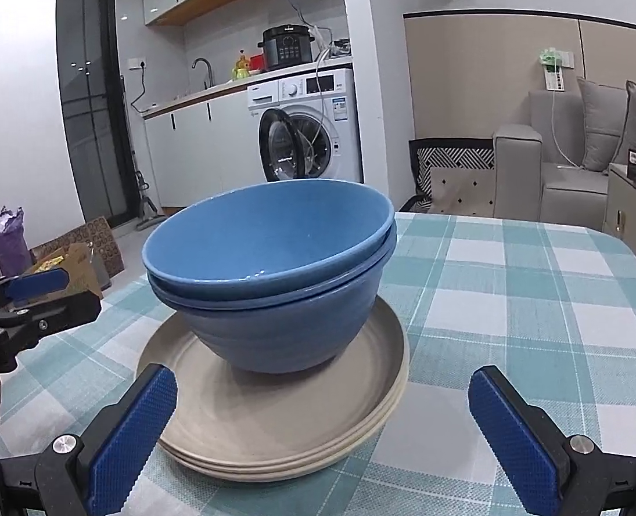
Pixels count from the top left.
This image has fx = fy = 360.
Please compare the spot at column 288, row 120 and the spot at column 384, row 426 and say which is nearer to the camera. The spot at column 384, row 426.
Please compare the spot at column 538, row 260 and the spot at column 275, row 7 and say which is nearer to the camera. The spot at column 538, row 260.
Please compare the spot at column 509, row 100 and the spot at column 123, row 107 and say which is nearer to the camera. The spot at column 509, row 100.
